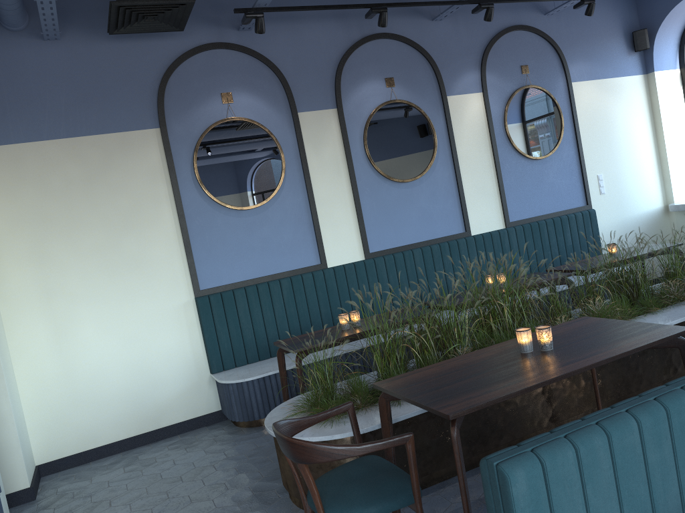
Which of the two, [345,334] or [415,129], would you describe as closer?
[345,334]

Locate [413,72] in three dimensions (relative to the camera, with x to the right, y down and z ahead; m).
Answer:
(0.74, -1.93, 6.22)

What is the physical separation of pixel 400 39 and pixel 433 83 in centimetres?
58

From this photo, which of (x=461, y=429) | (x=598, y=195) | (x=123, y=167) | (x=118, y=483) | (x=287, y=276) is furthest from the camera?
(x=598, y=195)

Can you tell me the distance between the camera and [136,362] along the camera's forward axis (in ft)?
16.7

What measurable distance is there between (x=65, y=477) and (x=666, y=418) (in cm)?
452

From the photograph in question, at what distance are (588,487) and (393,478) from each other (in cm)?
115

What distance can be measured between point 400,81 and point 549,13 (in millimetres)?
2172

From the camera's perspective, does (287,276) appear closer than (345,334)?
No

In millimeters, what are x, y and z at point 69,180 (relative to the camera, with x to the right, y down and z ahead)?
(-2266, -630, 4920)

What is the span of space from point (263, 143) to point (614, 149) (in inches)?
176

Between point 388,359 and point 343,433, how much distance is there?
26.7 inches

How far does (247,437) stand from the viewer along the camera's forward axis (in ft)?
15.8

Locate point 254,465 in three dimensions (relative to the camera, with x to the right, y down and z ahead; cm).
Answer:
(-62, 148, 420)

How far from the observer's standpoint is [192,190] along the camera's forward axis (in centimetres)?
531

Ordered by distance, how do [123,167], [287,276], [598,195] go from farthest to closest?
[598,195], [287,276], [123,167]

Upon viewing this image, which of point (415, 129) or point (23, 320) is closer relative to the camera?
point (23, 320)

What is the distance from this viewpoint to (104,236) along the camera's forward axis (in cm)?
502

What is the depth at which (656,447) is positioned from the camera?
1591 millimetres

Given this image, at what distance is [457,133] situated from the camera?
253 inches

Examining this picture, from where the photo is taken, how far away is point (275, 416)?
12.1ft

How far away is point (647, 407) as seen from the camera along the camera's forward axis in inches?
63.4

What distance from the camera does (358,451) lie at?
7.58 ft
